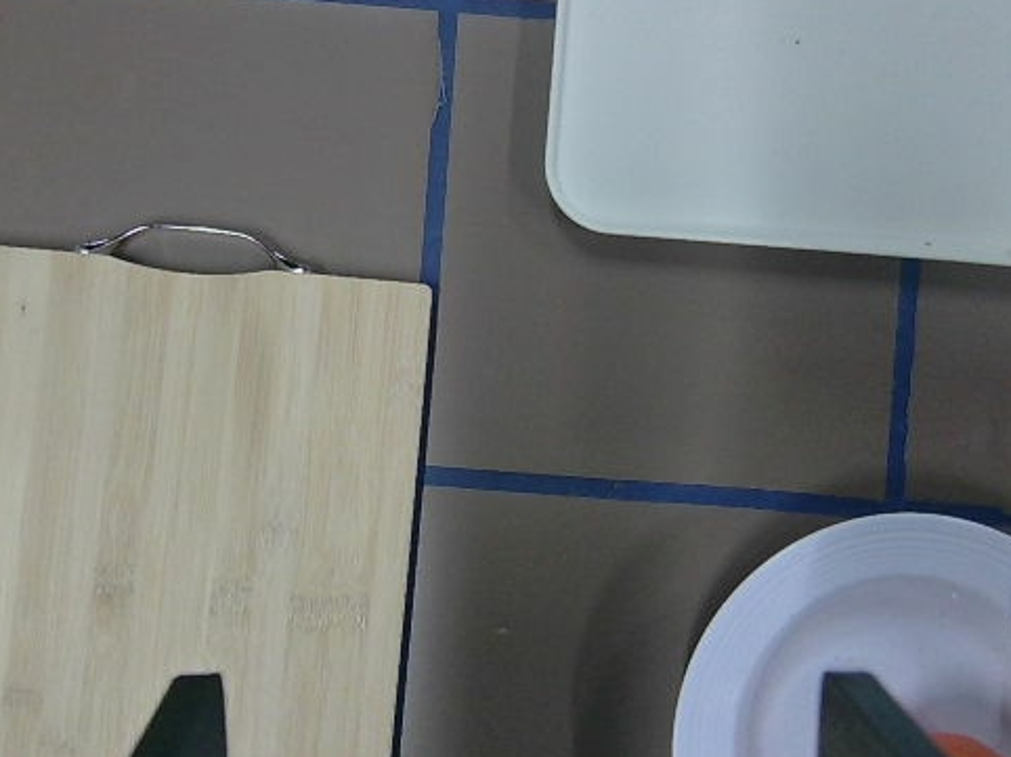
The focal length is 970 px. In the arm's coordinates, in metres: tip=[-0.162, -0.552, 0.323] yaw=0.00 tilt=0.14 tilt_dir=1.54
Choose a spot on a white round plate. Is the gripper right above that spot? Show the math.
White round plate: pixel (915, 598)
Where the gripper would land: (461, 488)
Offset right in the image ≈ 0.217 m
Offset up in the image ≈ -0.053 m
Image right, in the arm's axes = (cos(yaw), sin(yaw)) = (cos(0.00), sin(0.00)) = (1.000, 0.000)
Image up, in the arm's axes = (-sin(yaw), cos(yaw)) = (0.000, 1.000)
Move = offset right × image right + offset up × image up = 0.217 × (1.000, 0.000) + (-0.053) × (0.000, 1.000) = (0.217, -0.053) m
Goal = tip + move = (-0.162, -0.552) + (0.217, -0.053) = (0.055, -0.605) m
Length of the move = √(0.217² + (-0.053)²) = 0.223 m
Lined up (within 0.02 m)? 0.223 ≥ 0.02, so no
